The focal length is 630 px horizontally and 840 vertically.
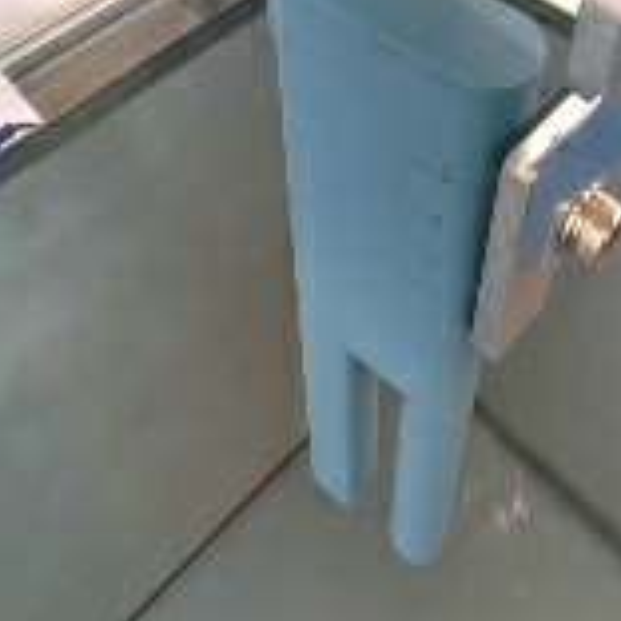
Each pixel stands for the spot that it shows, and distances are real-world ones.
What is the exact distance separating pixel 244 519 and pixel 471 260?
334 millimetres

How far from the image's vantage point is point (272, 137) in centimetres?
44.9

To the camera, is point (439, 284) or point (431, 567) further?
point (431, 567)

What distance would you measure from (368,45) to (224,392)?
1.084ft

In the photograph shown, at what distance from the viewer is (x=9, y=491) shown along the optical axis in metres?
0.375

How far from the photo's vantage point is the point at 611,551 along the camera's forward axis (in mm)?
391

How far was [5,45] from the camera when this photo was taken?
82.3 cm

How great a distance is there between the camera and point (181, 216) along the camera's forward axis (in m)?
0.421

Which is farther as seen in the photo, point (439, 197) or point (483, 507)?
point (483, 507)

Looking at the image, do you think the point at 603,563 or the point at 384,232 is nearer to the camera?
the point at 384,232

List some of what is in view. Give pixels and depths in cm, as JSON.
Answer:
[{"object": "peg", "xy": [388, 232], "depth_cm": 13.9}]

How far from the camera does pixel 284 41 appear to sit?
13.0 cm

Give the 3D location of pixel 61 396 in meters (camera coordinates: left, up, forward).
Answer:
(0.149, -0.039, 0.388)

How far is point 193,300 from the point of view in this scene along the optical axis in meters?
0.422

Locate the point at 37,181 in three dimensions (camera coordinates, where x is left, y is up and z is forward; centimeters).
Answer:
(16.1, 5.7, 38.8)

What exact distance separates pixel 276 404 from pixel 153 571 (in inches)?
4.56

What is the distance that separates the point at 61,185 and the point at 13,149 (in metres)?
0.032

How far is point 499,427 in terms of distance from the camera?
1.440 feet
